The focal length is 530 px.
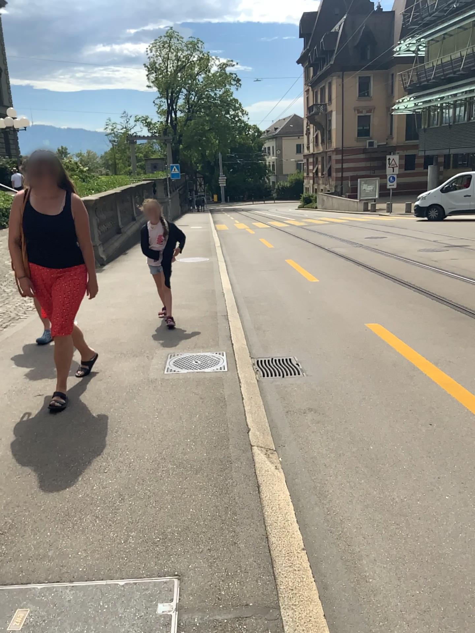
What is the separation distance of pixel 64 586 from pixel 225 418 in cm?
156

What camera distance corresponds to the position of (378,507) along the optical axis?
2521 millimetres

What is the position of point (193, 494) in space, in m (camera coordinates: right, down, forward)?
(-0.21, 0.88, 2.52)

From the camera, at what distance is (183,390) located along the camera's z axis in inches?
150

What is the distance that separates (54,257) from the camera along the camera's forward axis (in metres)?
3.60

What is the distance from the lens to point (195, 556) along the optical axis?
209 cm

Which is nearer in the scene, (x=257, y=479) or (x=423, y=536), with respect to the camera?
(x=423, y=536)

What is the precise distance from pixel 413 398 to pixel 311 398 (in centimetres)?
70

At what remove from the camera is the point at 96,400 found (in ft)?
12.1

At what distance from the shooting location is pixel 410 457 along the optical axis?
294 cm

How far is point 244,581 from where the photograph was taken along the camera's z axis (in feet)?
6.39

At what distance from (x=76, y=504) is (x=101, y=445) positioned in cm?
58

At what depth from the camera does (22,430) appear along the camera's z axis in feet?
10.6

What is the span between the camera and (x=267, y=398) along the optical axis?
155 inches

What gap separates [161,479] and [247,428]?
692 millimetres

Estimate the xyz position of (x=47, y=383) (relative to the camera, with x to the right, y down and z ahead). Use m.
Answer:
(-1.45, 0.56, 4.05)

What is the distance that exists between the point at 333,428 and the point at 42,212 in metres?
2.36

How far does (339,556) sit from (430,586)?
0.36 meters

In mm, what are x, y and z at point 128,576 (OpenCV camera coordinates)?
(-402, 994, 1980)
